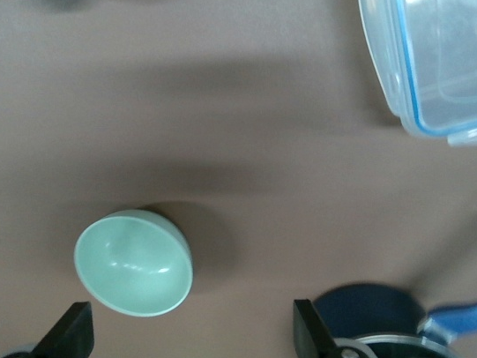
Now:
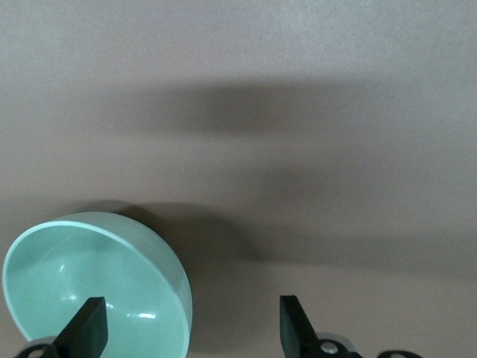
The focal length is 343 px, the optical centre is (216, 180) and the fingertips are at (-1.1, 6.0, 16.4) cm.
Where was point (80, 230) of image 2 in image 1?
[118, 220]
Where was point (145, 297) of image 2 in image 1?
[162, 259]
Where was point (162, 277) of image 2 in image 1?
[174, 241]
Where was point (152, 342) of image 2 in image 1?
[166, 285]
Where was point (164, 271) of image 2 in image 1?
[175, 237]
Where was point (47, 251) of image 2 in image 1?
[98, 236]
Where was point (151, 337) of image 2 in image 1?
[166, 283]
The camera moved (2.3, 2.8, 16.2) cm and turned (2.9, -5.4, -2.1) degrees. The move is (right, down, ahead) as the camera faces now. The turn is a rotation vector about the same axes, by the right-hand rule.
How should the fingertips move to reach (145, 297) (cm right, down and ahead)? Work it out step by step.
In image 1: (162, 259)
Lens distortion: small
Without the rotation = (162, 259) rotated by (-2.9, 5.4, 2.1) degrees = (191, 275)
Parallax in x = 191 − 145 = 46 px
Pixels from centre = 191 − 216 = -25 px
Depth = (focal length × move right − pixels from centre × move ahead) / parallax = (343 × 2.3 − (-25) × 16.2) / 46 = (788.9 − (-405)) / 46 = 1193.9 / 46 = 26.0 cm
Right of the camera = (x − centre x) × depth / focal length = (145 − 216) × 26.0 / 343 = -5.4 cm
Down from the camera = (y − centre y) × depth / focal length = (297 − 180) × 26.0 / 343 = 8.9 cm
From the fingertips = (right, down, depth) − fingertips = (-5.4, 8.9, 26.0) − (-1.1, 6.0, 16.4) = (-4.3, 2.9, 9.6) cm
Would the fingertips close on that exact spot? no
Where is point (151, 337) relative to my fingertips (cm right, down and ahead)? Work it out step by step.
In image 1: (166, 283)
Lens distortion: small
Without the rotation = (166, 283) rotated by (-2.9, 5.4, 2.1) degrees = (194, 300)
Parallax in x = 194 − 151 = 43 px
Pixels from centre = 194 − 216 = -22 px
Depth = (focal length × move right − pixels from centre × move ahead) / parallax = (343 × 2.3 − (-22) × 16.2) / 43 = (788.9 − (-356.4)) / 43 = 1145.3 / 43 = 26.6 cm
Right of the camera = (x − centre x) × depth / focal length = (151 − 216) × 26.6 / 343 = -5.0 cm
Down from the camera = (y − centre y) × depth / focal length = (337 − 180) × 26.6 / 343 = 12.2 cm
From the fingertips = (right, down, depth) − fingertips = (-5.0, 12.2, 26.6) − (-1.1, 6.0, 16.4) = (-3.9, 6.2, 10.2) cm
Would the fingertips close on that exact spot? no
